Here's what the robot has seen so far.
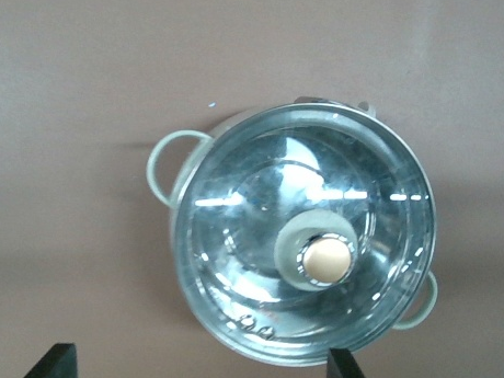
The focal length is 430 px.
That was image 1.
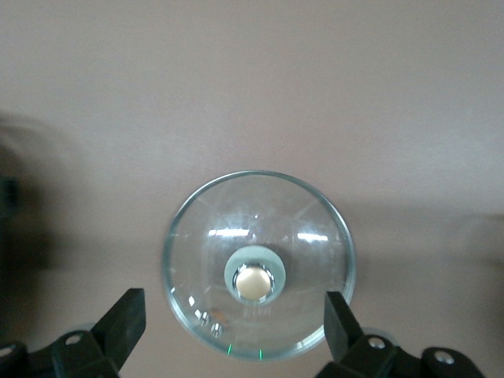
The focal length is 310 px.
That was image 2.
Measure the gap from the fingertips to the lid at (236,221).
Approximately 22.1 cm.

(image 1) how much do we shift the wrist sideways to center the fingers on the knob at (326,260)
8.4 cm right, roughly.

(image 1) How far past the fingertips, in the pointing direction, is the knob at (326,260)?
That'd be 16.1 cm.

